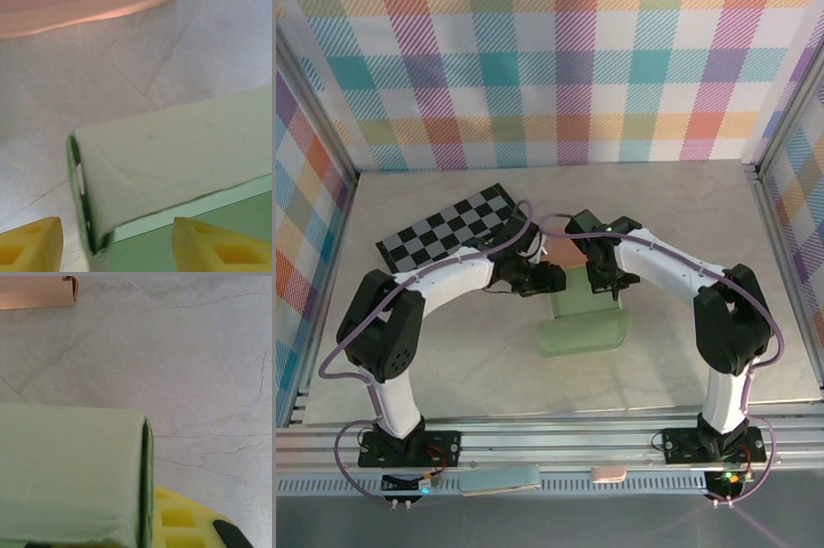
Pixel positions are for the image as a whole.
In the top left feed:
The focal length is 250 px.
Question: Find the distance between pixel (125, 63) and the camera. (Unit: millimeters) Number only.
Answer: 158

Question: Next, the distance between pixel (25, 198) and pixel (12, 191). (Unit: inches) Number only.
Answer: 0.3

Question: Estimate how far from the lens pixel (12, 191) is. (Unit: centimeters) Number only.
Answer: 12.9

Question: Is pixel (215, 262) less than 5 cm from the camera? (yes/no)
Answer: No.

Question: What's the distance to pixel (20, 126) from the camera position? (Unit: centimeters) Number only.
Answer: 12.6

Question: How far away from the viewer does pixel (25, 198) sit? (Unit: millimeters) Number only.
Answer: 133

